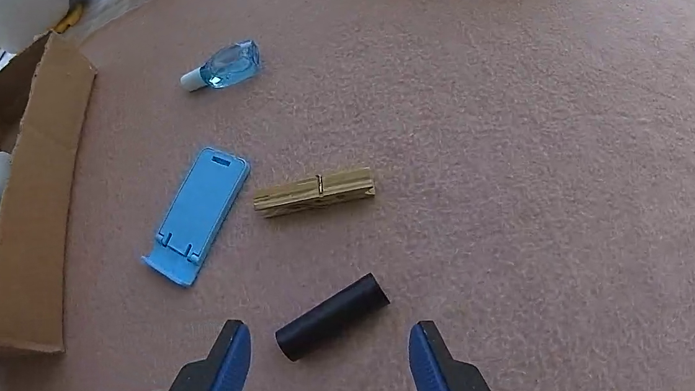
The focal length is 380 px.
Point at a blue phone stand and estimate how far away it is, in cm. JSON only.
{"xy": [197, 215], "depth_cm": 20.4}
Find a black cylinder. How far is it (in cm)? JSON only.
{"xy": [332, 317], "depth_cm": 16.1}
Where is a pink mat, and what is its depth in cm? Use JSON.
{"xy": [512, 108], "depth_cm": 18.1}
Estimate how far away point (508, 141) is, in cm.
17.7
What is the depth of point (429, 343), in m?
0.101
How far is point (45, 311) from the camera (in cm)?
19.8
